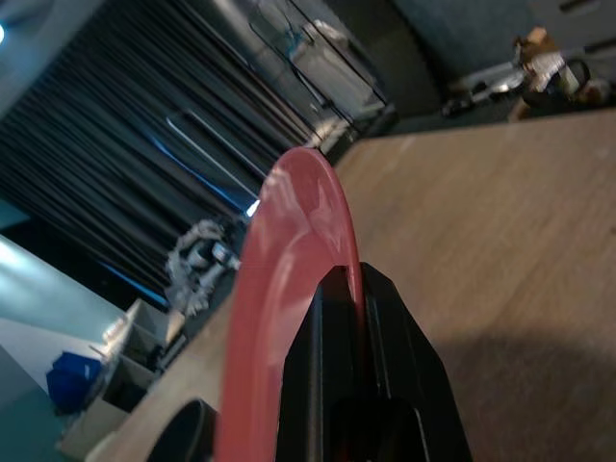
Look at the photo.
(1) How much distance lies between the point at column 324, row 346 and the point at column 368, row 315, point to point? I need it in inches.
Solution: 0.5 inches.
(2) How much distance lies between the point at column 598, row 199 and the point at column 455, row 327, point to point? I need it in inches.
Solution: 4.4 inches.
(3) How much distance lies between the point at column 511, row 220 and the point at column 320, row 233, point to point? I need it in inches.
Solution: 6.4 inches.
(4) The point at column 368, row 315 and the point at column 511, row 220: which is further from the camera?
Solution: The point at column 511, row 220.
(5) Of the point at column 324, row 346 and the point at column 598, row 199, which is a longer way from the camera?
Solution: The point at column 598, row 199.
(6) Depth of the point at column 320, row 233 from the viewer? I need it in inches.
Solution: 6.8 inches.
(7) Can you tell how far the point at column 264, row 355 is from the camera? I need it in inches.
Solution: 8.4 inches.
